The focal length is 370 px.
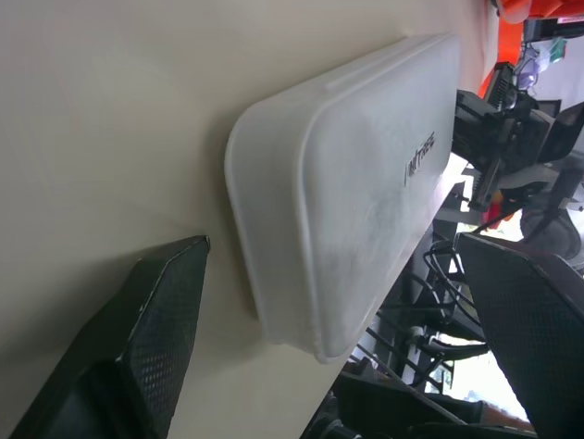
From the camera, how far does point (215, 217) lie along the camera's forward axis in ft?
0.339

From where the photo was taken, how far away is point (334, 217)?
0.298ft

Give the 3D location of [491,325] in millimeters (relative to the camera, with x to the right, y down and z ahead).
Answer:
(47, 25, 86)

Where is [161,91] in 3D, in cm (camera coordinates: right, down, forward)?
(-3.0, -2.9, 8.2)

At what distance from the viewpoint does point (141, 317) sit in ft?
0.199

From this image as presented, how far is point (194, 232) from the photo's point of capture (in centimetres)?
9.9

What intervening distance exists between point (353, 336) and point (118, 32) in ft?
0.345

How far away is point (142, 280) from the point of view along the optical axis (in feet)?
0.223

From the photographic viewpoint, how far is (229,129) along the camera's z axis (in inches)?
3.95

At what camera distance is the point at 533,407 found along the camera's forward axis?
71mm

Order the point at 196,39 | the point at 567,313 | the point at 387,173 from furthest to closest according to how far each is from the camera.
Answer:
the point at 387,173 > the point at 196,39 > the point at 567,313

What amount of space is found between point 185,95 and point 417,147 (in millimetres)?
104

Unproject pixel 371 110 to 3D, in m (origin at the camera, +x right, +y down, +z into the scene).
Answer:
(0.022, -0.030, 0.101)

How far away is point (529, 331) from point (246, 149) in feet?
0.235

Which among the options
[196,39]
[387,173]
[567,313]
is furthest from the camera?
[387,173]

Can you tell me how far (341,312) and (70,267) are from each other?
0.231 feet

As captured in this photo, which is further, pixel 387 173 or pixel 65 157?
pixel 387 173

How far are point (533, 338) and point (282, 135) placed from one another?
0.215ft

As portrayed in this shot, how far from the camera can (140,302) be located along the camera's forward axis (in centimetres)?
6.3

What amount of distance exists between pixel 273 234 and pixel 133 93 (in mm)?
45

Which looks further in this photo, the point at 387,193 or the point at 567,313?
the point at 387,193

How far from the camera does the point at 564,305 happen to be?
63mm
